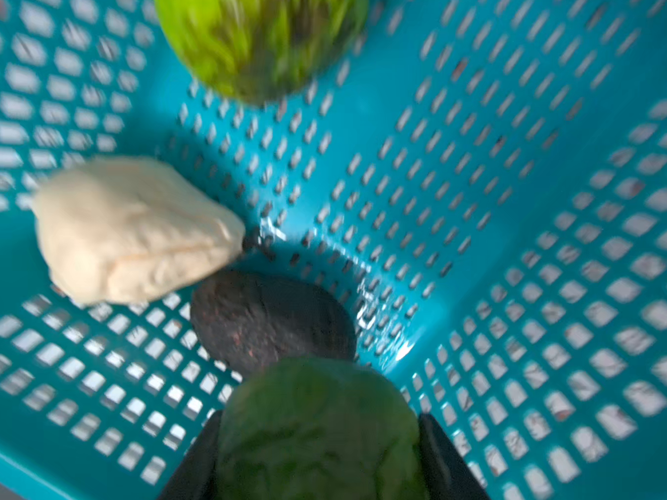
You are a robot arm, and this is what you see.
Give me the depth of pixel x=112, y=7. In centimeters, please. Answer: 13.3cm or so.
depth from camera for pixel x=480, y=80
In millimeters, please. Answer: Somewhere near 156mm.
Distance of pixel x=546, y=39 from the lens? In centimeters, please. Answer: The depth is 14.9cm.
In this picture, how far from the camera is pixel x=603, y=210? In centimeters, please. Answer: The depth is 14.0cm.
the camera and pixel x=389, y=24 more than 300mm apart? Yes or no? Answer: no
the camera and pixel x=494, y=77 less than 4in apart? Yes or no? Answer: no
